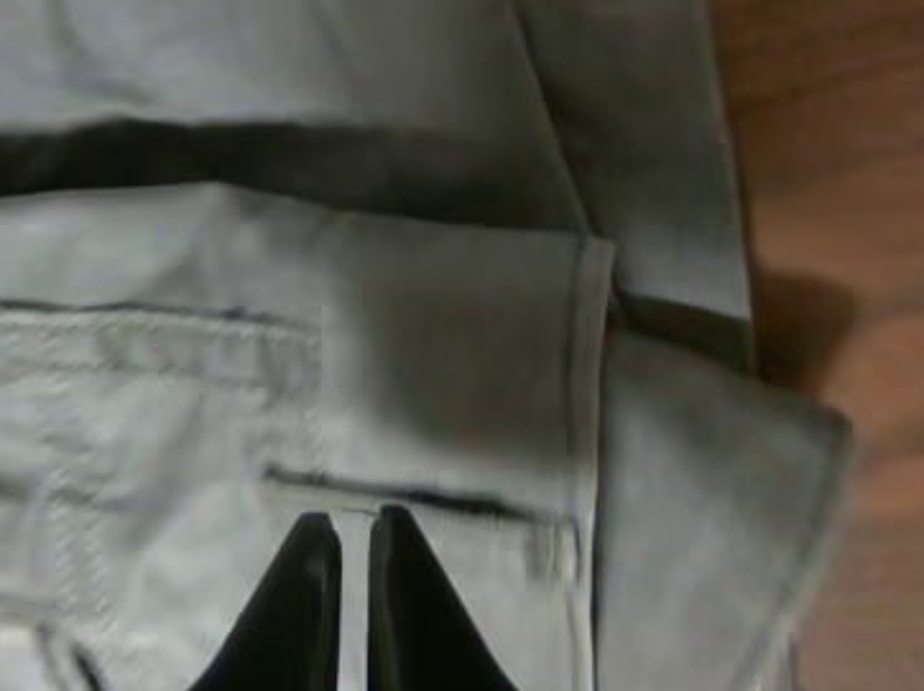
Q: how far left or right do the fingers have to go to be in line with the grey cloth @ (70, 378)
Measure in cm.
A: left 5.6 cm
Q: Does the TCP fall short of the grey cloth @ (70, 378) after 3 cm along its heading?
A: yes
